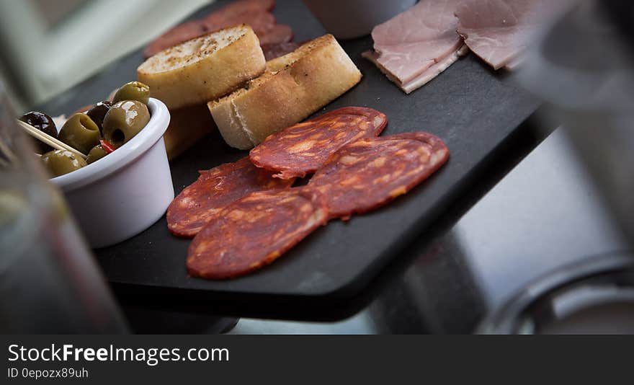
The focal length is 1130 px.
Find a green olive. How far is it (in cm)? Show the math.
Pixel: (124, 121)
Opposite edges: (105, 139), (143, 104)
Size in the image = √((143 − 105)² + (139 − 104)²) = 52 px
Actual size ≈ 2.3 cm
Distance from the camera = focal length × actual size ÷ size in the image = 1130 × 2.3 ÷ 52 = 50.0 cm
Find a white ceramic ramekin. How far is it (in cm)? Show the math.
Pixel: (123, 186)
Opposite edges: (86, 236), (168, 111)
Size in the image = √((168 − 86)² + (236 − 111)²) = 149 px
Actual size ≈ 6.7 cm
Distance from the camera = focal length × actual size ÷ size in the image = 1130 × 6.7 ÷ 149 = 50.8 cm
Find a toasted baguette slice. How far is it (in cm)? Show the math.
Pixel: (285, 92)
Opposite edges: (220, 131), (347, 55)
Size in the image = √((347 − 220)² + (131 − 55)²) = 148 px
Actual size ≈ 7.4 cm
Distance from the camera = focal length × actual size ÷ size in the image = 1130 × 7.4 ÷ 148 = 56.5 cm
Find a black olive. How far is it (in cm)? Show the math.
Pixel: (42, 126)
Opposite edges: (32, 111), (51, 149)
Size in the image = √((51 − 32)² + (149 − 111)²) = 42 px
Actual size ≈ 1.9 cm
Distance from the camera = focal length × actual size ÷ size in the image = 1130 × 1.9 ÷ 42 = 51.1 cm
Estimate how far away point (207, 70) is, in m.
0.558
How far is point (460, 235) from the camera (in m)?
0.442
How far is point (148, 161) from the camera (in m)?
0.511
